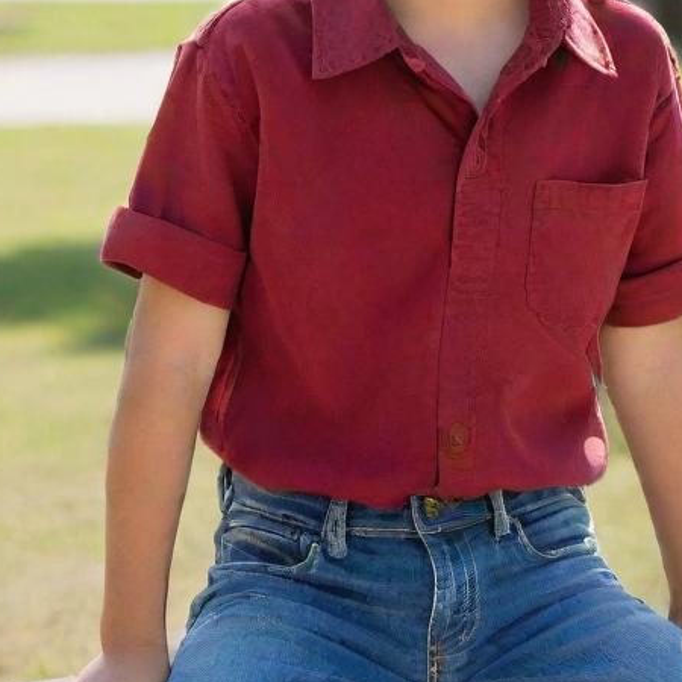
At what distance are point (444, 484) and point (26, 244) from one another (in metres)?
8.69

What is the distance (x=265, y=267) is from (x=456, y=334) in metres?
0.20

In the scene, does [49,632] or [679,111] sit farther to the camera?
[49,632]

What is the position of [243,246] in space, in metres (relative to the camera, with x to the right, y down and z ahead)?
(-0.10, -0.10, 2.47)

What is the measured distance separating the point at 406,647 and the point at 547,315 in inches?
14.7

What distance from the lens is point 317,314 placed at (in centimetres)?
245

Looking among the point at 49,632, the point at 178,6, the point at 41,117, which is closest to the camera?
the point at 49,632

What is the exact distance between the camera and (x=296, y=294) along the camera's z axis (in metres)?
2.45

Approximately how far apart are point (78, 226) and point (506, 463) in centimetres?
929

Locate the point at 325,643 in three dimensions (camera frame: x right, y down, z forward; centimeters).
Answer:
(-2, 29, 235)

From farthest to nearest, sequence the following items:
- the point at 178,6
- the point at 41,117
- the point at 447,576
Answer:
the point at 178,6
the point at 41,117
the point at 447,576

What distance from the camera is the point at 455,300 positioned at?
8.00 ft

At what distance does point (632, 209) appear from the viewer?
253 cm

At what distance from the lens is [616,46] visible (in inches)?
102

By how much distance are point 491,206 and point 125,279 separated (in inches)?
286

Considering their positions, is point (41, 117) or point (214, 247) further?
point (41, 117)

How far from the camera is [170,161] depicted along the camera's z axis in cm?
246

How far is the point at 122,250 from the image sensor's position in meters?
2.43

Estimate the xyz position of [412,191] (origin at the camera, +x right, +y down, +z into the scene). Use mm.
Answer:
(72, -150, 2433)

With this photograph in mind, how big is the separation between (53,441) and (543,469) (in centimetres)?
431

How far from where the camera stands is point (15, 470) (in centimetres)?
632

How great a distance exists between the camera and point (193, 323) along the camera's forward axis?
246cm
